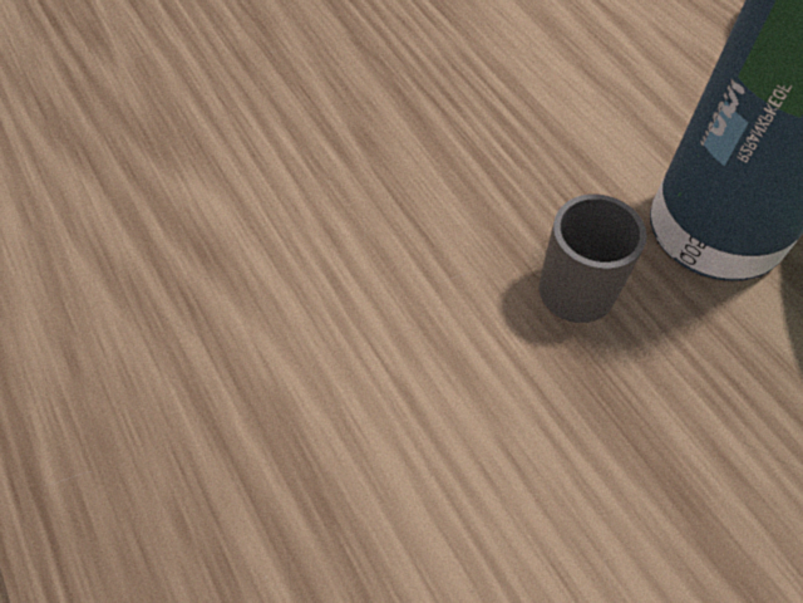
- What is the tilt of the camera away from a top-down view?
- around 31°
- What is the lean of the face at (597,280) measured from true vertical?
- around 1°
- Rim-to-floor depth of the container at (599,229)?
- around 32 millimetres
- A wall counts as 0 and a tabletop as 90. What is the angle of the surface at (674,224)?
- around 0°
